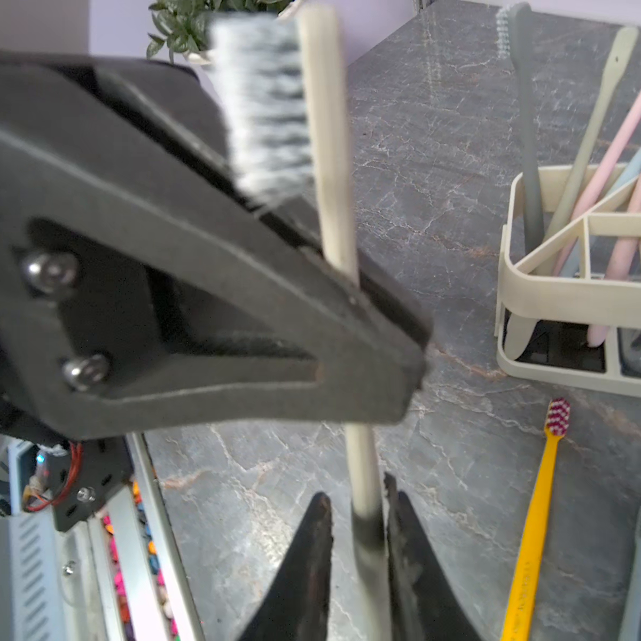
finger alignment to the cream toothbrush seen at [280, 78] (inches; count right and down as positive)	(-0.5, -3.7)
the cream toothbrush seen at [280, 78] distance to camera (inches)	2.1
